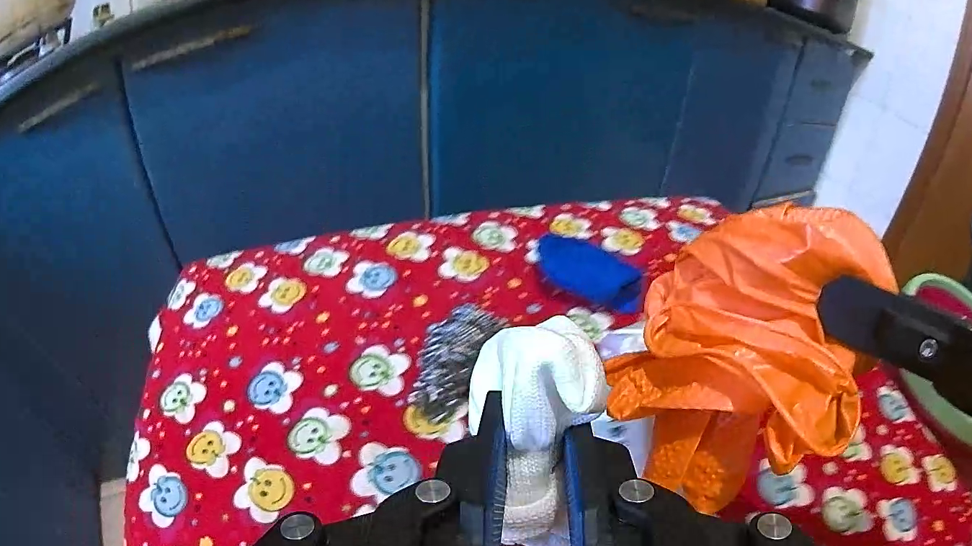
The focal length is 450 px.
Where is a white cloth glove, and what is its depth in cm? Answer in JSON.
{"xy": [542, 374], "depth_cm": 10.2}
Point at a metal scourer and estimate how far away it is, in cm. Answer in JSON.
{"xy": [456, 352], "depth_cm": 24.4}
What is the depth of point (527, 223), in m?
0.40
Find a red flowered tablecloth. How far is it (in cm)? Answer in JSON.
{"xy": [276, 359], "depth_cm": 26.2}
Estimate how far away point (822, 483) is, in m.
0.22
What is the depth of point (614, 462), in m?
0.09
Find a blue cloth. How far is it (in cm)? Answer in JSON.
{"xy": [586, 273], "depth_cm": 31.4}
